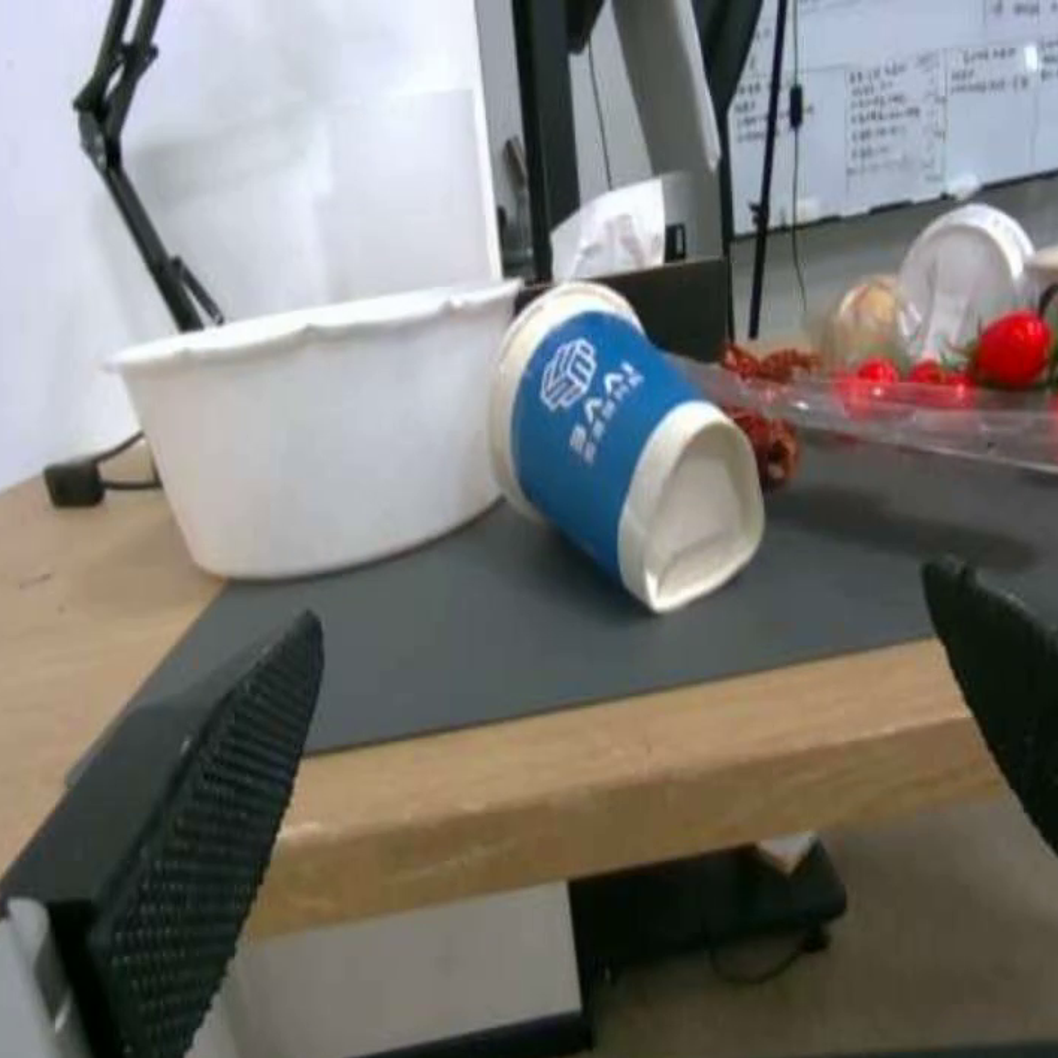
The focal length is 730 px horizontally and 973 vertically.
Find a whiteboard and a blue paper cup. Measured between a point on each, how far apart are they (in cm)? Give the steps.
Whiteboard: pixel (933, 99), depth ~ 246.5 cm
Blue paper cup: pixel (614, 453), depth ~ 26.3 cm
Difference in the image plane ~ 169.6 cm
Depth difference = 246.5 - 26.3 = 220.2 cm
Total distance = sqrt(difference in the image plane**2 + depth difference**2) = sqrt(169.6**2 + 220.2**2) = 277.9 cm
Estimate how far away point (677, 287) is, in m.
0.693
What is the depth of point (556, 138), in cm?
89.8
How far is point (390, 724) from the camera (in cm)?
22.6
